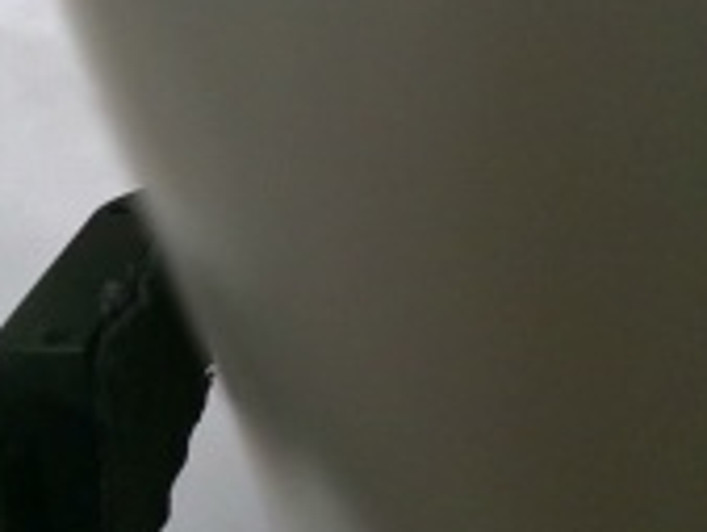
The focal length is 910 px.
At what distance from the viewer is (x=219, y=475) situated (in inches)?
8.10

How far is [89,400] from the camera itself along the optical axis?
7.0 centimetres

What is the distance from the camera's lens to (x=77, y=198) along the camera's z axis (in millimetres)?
238

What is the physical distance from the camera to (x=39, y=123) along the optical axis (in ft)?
0.820
